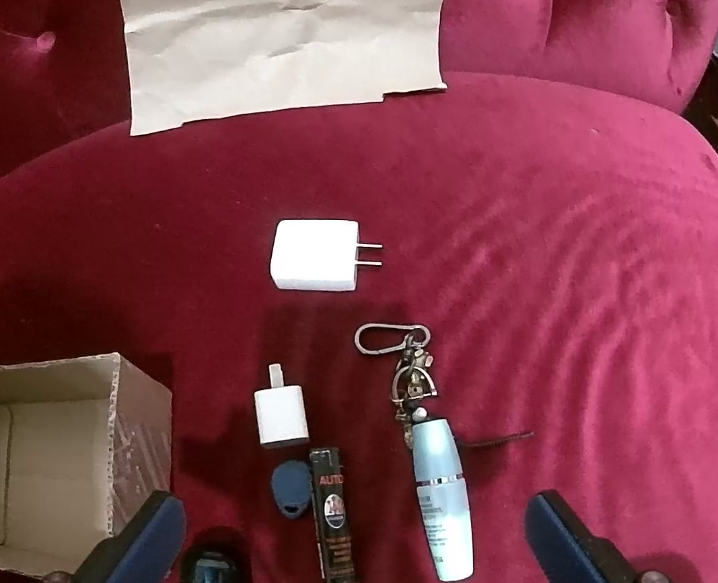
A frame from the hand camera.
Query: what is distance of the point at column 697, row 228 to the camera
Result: 30.3 cm
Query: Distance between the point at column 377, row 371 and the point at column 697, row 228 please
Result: 34.6 cm
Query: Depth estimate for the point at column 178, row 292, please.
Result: 27.1 cm
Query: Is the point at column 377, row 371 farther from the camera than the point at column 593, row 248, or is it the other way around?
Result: the point at column 593, row 248
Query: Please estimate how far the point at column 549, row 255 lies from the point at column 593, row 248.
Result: 4.4 cm
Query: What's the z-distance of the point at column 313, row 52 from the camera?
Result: 35.9 cm
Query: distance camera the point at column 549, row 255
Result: 28.0 cm
